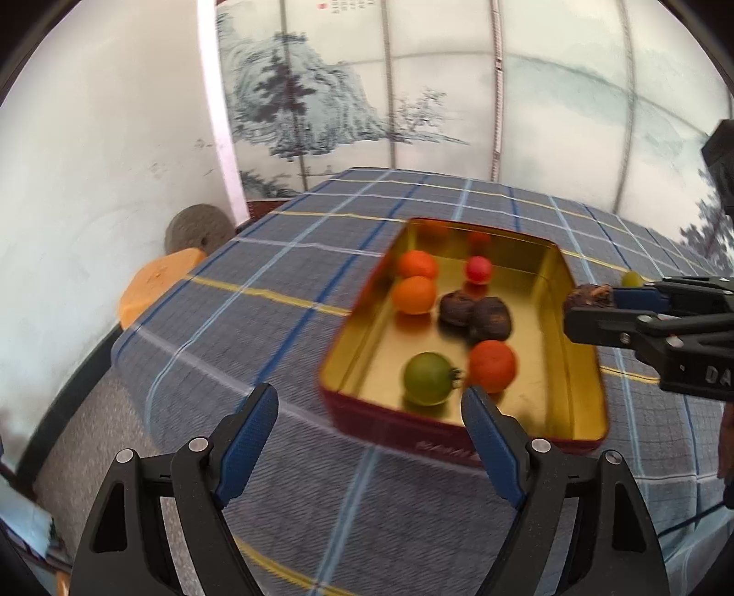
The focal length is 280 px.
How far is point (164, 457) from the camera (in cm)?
6.2
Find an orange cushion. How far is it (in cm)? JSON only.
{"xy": [156, 284], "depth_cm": 65.3}
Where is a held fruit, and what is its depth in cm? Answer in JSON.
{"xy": [590, 298], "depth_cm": 12.0}
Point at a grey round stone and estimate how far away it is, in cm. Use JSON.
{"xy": [197, 229], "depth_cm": 133.1}
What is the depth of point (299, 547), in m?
0.118
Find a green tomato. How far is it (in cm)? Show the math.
Pixel: (429, 378)
Opposite edges: (419, 406), (439, 353)
Apparent size = √((439 − 419)² + (406 − 353)²) = 57 px
True size ≈ 3.7 cm
Depth = focal length × true size ÷ apparent size = 280 × 3.7 ÷ 57 = 18.2 cm
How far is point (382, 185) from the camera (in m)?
0.577
